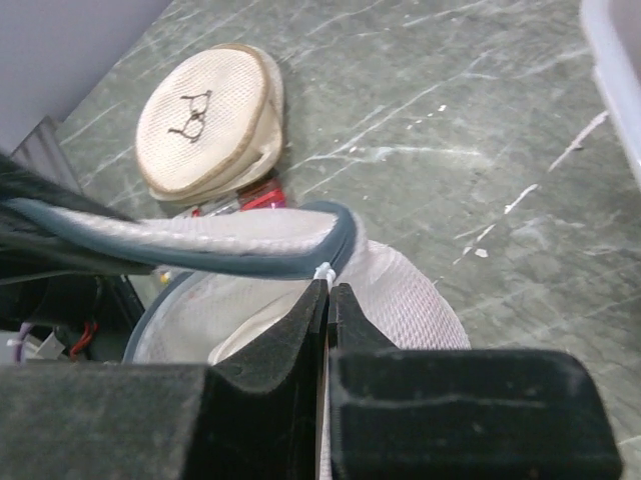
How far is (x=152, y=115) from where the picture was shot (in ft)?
1.476

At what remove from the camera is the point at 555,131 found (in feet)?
1.008

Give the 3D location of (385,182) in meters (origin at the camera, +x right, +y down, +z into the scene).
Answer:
(0.054, -0.048, 0.356)

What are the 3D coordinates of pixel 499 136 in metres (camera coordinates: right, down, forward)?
(0.137, -0.080, 0.325)

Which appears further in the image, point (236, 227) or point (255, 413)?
point (236, 227)

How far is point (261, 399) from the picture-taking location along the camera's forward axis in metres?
0.044

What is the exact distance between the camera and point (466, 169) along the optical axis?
0.329 metres

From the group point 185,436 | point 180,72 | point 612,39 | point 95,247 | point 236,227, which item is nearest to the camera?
point 185,436

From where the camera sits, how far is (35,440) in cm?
3.1

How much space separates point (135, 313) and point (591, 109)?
1.404ft

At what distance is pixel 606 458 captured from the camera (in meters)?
0.028

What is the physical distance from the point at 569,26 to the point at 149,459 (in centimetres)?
40.4

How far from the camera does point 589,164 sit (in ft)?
0.953

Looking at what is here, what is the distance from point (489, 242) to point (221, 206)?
0.242 meters

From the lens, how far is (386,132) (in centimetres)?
37.0

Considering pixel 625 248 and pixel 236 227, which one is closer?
pixel 236 227

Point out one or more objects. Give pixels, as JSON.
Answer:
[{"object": "beige hoop", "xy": [201, 120]}]

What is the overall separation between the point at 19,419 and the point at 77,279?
440mm
